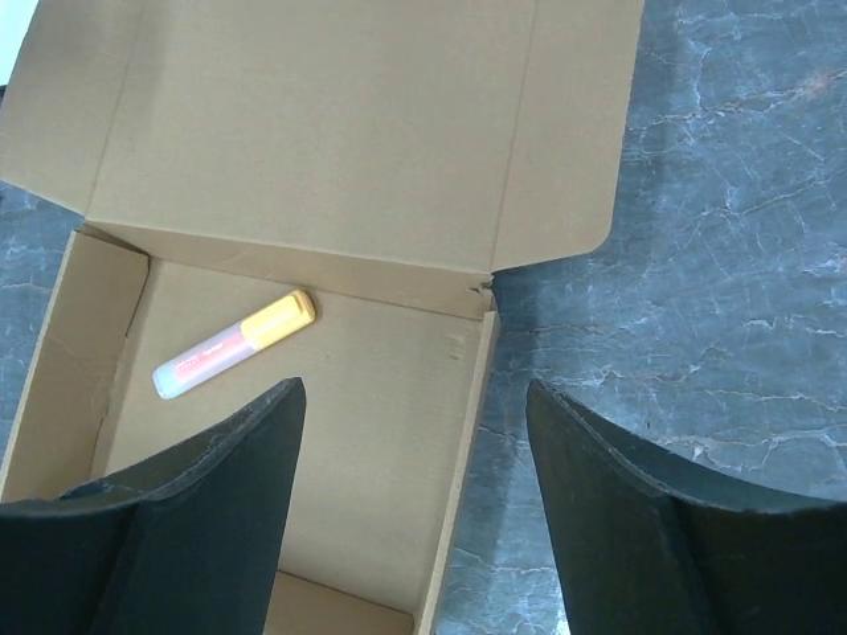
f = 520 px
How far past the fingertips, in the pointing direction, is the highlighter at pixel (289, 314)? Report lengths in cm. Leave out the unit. 12.9
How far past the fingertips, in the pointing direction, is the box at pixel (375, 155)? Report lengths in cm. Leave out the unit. 16.6
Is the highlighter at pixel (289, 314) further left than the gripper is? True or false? True
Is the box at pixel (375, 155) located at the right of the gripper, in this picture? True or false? False
